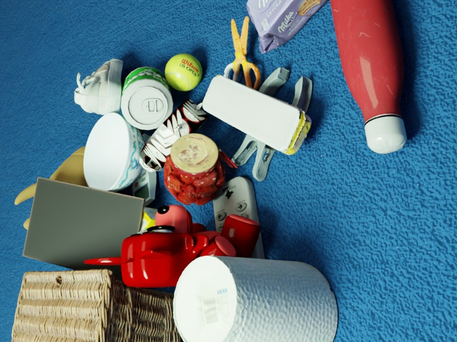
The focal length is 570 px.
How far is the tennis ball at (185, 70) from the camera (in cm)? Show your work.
Edges: (164, 72), (202, 72)
True span parallel to the image plane ≈ 6.7 cm
Apparent span = 202 - 164 = 38 px
Depth = focal length × true span / apparent span = 570 × 6.7 / 38 = 100.5 cm
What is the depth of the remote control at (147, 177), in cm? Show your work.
Edges: (148, 135), (141, 198)
True span parallel to the image plane ≈ 11.6 cm
Apparent span = √((148 - 141)² + (198 - 135)²) = 63 px
Depth = focal length × true span / apparent span = 570 × 11.6 / 63 = 105.0 cm
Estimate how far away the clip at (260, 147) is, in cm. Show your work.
Edges: (311, 80), (252, 176)
True span parallel to the image plane ≈ 16.9 cm
Apparent span = √((311 - 252)² + (176 - 80)²) = 113 px
Depth = focal length × true span / apparent span = 570 × 16.9 / 113 = 85.2 cm
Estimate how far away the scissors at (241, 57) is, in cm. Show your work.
Edges: (233, 19), (246, 86)
True span parallel to the image plane ≈ 10.9 cm
Apparent span = √((246 - 233)² + (86 - 19)²) = 68 px
Depth = focal length × true span / apparent span = 570 × 10.9 / 68 = 91.4 cm
